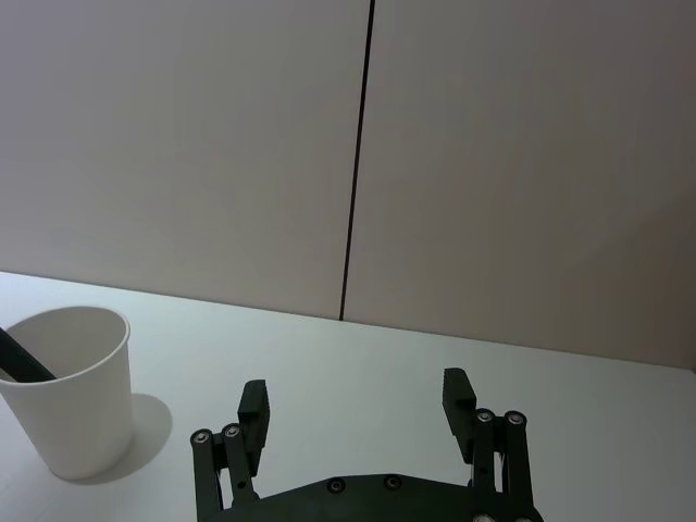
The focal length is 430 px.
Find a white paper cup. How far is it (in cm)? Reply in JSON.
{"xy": [76, 418], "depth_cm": 29.2}
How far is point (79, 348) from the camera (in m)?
0.337
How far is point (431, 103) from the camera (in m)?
0.396
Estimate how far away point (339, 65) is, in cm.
39.3
